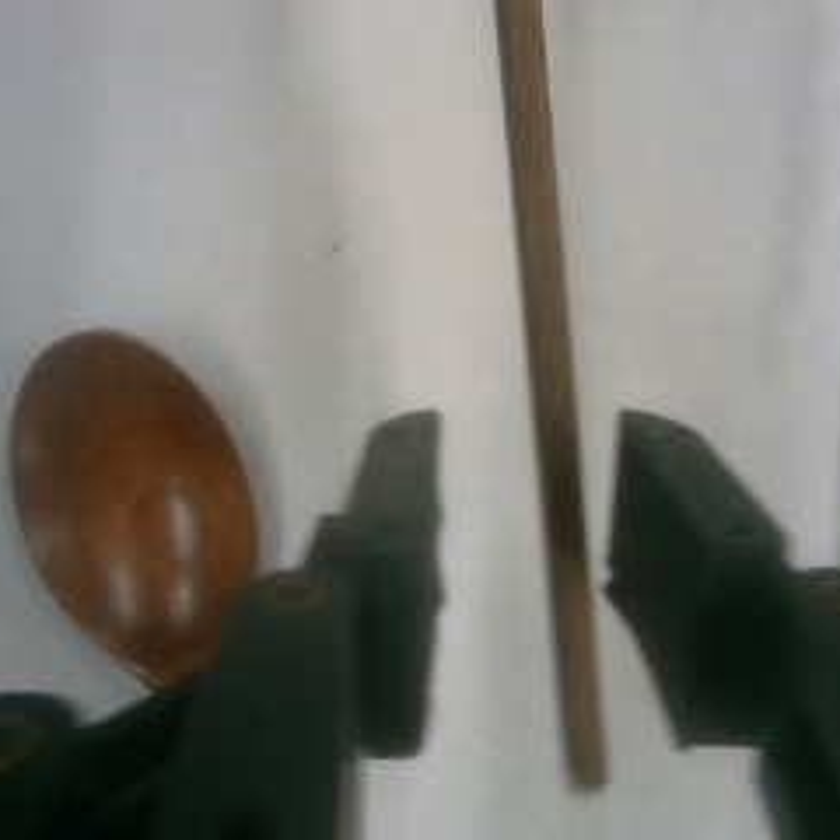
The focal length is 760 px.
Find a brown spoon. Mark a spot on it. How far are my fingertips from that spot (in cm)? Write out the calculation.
Where the fingertips would meet: pixel (517, 464), depth ≈ 11.2 cm
Brown spoon: pixel (127, 463), depth ≈ 13.7 cm
Ahead = object depth − fingertip depth = 13.7 − 11.2 = 2.5 cm
Right of the fingertips ≈ -6.8 cm
Down from the fingertips ≈ 0.1 cm
Distance = √(ahead² + right² + down²) = √(2.5² + (-6.8)² + 0.1²) = 7.2 cm
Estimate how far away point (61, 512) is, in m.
0.135
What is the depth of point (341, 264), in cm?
16.5
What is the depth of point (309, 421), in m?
0.165
